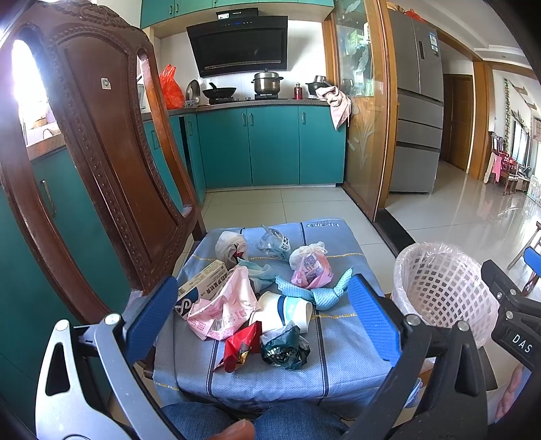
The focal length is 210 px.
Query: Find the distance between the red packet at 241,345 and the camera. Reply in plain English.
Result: The red packet at 241,345 sits 23.0 cm from the camera.
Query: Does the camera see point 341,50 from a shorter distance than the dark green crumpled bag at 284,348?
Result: no
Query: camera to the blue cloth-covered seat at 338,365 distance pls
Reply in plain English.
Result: The estimated depth of the blue cloth-covered seat at 338,365 from the camera is 22.5 cm.
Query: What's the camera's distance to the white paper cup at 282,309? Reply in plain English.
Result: Along the camera's viewing axis, the white paper cup at 282,309 is 29.6 cm out.
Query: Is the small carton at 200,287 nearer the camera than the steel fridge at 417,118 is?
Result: yes
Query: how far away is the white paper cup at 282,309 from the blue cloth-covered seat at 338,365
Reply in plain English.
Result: From the blue cloth-covered seat at 338,365 to the white paper cup at 282,309 it is 12.6 cm.
